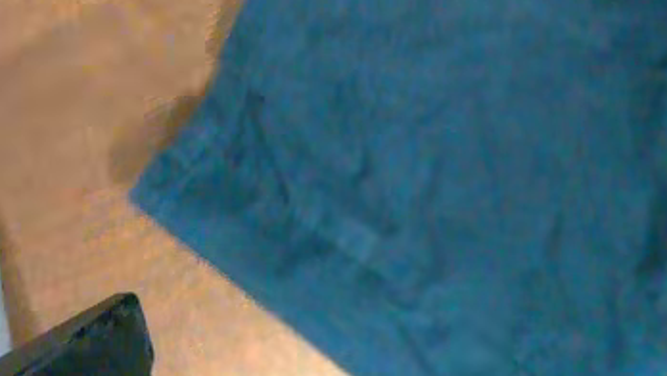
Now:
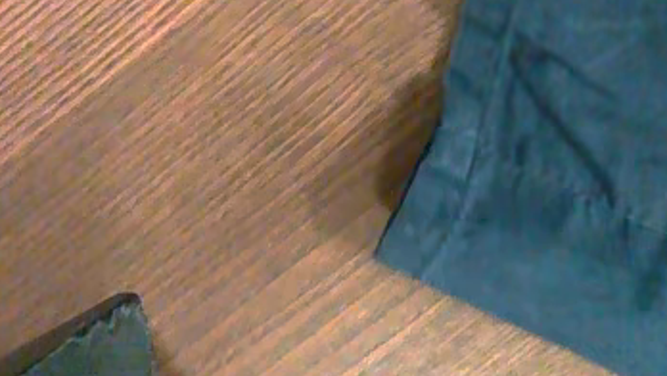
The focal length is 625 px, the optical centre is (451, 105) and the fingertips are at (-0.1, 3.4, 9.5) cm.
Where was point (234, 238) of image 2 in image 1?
[61, 169]
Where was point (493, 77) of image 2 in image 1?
[234, 105]
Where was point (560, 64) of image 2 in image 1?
[271, 107]
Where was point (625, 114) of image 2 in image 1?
[307, 148]
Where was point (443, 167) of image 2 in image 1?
[174, 155]
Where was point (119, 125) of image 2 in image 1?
[6, 82]
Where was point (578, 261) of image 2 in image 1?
[249, 232]
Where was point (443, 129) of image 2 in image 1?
[184, 131]
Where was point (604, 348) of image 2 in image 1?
[254, 291]
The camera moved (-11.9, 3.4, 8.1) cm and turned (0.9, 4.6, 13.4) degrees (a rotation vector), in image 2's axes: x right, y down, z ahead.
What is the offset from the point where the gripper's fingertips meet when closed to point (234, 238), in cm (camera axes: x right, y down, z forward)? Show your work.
Match in image 1: (61, 169)
Lens distortion: small
Corrected for the turn = (61, 169) rotated by (-0.9, -4.6, -13.4) degrees = (15, 283)
Disparity in x = 15 - 234 = -219 px
Pixels from centre = 15 - 451 = -436 px
Depth = (focal length * move right - pixels from centre * move ahead) / disparity = (625 * (-11.9) - (-436) * 8.1) / (-219) = (-7437.5 - (-3531.6)) / (-219) = -3905.9 / (-219) = 17.8 cm
Right of the camera = (x - centre x) * depth / focal length = (234 - 451) * 17.8 / 625 = -6.2 cm
Down from the camera = (y - centre y) * depth / focal length = (238 - 105) * 17.8 / 625 = 3.8 cm
Offset = (right, down, depth) - fingertips = (-6.2, 3.8, 17.8) - (-0.1, 3.4, 9.5) = (-6.1, 0.4, 8.3) cm
Would the fingertips close on that exact spot? no
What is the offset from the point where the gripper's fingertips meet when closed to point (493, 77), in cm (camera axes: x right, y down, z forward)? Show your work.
Match in image 1: (234, 105)
Lens distortion: small
Corrected for the turn = (234, 105) rotated by (-0.9, -4.6, -13.4) degrees = (184, 173)
Disparity in x = 184 - 493 = -309 px
Pixels from centre = 184 - 451 = -267 px
Depth = (focal length * move right - pixels from centre * move ahead) / disparity = (625 * (-11.9) - (-267) * 8.1) / (-309) = (-7437.5 - (-2162.7)) / (-309) = -5274.8 / (-309) = 17.1 cm
Right of the camera = (x - centre x) * depth / focal length = (493 - 451) * 17.1 / 625 = 1.1 cm
Down from the camera = (y - centre y) * depth / focal length = (77 - 105) * 17.1 / 625 = -0.8 cm
Offset = (right, down, depth) - fingertips = (1.1, -0.8, 17.1) - (-0.1, 3.4, 9.5) = (1.2, -4.2, 7.6) cm
Would the fingertips close on that exact spot? no
